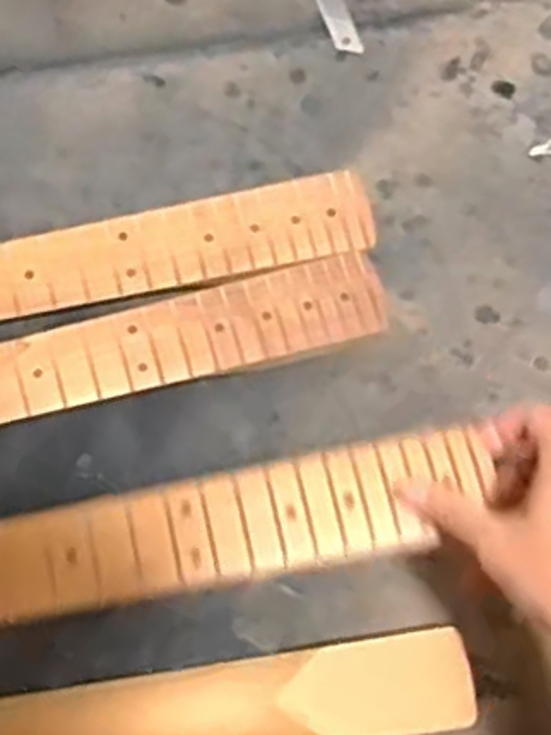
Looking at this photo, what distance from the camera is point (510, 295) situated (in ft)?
2.202

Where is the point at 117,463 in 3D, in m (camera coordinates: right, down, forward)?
(-0.100, 0.060, 0.605)

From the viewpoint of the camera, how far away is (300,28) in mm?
700

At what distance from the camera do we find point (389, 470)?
51.9 cm

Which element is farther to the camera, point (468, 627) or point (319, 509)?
point (468, 627)

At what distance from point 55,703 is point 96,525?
146 mm

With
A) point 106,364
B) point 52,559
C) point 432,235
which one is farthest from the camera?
point 432,235

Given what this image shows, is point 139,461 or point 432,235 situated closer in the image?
point 139,461

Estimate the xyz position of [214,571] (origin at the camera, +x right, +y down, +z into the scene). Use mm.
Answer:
(-32, 104, 497)

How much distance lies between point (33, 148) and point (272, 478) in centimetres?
29.0

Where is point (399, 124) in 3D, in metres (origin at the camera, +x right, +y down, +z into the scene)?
(0.083, -0.167, 0.690)

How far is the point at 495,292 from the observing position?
66.7 cm

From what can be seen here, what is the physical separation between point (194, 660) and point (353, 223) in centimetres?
29.2

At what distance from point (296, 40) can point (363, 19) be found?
5.0 centimetres

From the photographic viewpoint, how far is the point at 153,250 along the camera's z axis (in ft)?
2.022

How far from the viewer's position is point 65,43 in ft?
2.232

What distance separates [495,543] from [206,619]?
21.2 cm

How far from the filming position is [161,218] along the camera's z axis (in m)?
0.621

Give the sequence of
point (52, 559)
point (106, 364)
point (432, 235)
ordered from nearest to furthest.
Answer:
1. point (52, 559)
2. point (106, 364)
3. point (432, 235)

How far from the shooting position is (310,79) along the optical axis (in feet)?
2.269

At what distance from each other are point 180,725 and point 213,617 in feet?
0.215

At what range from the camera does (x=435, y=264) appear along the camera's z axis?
0.671 metres
